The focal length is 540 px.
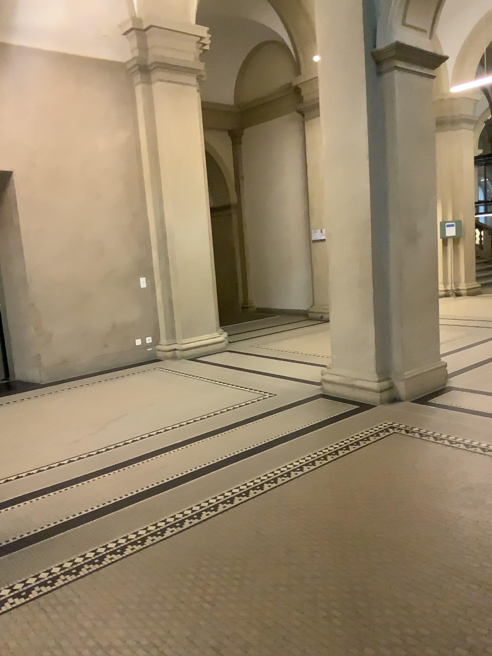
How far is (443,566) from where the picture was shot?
100 inches

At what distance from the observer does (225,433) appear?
466 centimetres

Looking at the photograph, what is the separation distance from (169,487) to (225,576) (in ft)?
3.78

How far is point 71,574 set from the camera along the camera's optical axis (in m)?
2.71

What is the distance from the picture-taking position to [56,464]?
4.19 m

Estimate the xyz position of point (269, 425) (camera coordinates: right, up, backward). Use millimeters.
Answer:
(212, -915, -4762)

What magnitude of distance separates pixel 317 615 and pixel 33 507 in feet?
6.67

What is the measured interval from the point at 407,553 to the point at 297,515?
682 millimetres

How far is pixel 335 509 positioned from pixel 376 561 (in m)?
0.55

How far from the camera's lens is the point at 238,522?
3.10 metres

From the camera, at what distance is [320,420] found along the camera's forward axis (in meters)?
4.75

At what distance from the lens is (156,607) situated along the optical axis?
7.87 feet

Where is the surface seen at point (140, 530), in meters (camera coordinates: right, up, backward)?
(-0.59, -1.19, -3.10)

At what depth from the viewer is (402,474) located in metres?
3.56

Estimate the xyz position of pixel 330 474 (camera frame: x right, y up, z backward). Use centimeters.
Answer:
(58, -103, -366)

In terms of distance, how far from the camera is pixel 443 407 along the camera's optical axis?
4.73m
